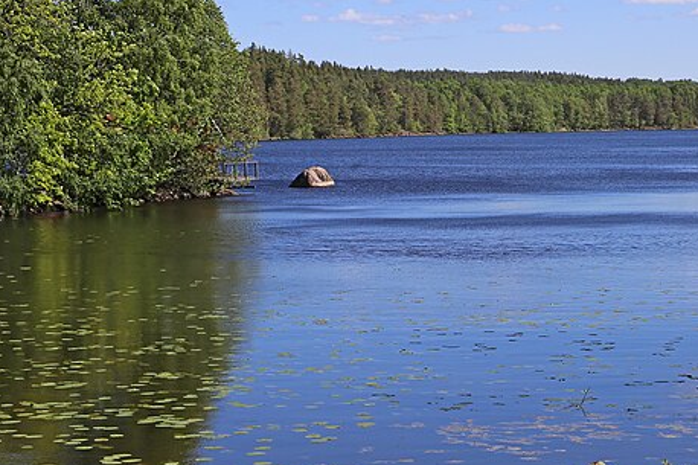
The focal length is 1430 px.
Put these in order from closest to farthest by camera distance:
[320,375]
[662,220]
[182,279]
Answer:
[320,375]
[182,279]
[662,220]

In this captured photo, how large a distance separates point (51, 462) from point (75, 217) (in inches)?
2002

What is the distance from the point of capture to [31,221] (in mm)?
64807

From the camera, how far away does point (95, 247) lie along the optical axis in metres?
51.8

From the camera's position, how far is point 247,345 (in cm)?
2881

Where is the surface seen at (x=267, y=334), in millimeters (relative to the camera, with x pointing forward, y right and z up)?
(30340, -1705, -2143)

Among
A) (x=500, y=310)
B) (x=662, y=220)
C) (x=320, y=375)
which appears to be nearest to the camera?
(x=320, y=375)

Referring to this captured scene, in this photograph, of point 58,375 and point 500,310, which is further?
point 500,310

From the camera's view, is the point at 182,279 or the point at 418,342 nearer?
the point at 418,342

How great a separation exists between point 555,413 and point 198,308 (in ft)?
49.2

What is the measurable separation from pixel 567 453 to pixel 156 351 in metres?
11.2

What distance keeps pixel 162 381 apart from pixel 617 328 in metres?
10.8

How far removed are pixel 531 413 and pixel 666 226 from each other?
41.7 meters

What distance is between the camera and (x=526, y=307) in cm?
3452

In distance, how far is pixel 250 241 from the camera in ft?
181

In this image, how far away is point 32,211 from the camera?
7016 cm

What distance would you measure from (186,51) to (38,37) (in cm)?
1287

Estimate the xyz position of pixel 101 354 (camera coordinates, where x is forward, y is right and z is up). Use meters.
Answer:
(27.43, -4.65, -2.29)

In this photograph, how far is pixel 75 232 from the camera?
58875mm

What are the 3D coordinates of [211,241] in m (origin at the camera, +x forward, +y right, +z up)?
(54.94, -5.23, -0.34)

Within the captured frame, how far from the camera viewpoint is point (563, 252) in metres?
49.9

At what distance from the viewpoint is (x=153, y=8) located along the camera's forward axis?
75796 mm
